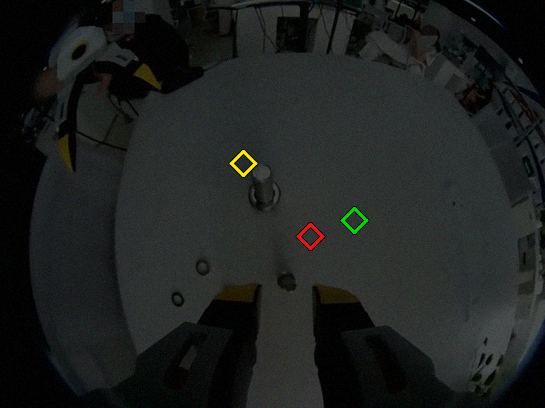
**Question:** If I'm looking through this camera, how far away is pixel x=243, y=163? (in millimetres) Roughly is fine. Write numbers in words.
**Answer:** Two hundred thirty millimetres

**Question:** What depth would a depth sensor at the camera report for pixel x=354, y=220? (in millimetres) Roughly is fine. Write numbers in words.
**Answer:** Two hundred nine millimetres

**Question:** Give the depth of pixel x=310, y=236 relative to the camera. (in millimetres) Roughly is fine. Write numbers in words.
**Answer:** Two hundred two millimetres

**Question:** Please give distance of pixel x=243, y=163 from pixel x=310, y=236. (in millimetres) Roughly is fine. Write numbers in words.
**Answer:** One hundred twenty-seven millimetres

